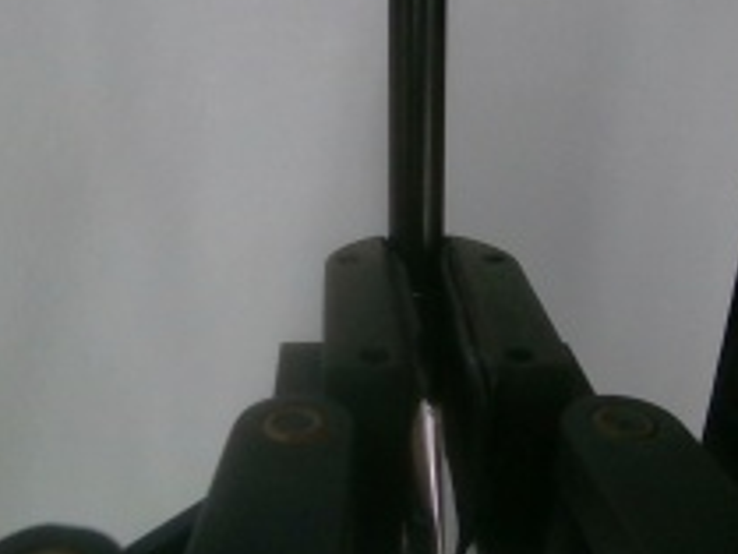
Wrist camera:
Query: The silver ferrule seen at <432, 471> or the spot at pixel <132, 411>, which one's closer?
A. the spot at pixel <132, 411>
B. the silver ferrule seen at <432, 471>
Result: B
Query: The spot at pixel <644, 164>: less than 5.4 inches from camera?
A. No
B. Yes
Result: A
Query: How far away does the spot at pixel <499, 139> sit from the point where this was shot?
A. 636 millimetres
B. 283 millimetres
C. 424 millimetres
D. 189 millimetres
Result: D
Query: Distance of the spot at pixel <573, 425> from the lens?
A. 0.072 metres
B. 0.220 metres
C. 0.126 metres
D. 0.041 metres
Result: A
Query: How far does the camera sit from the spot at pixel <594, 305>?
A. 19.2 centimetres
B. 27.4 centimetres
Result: A
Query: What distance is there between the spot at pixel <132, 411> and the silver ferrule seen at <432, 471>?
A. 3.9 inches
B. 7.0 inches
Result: A
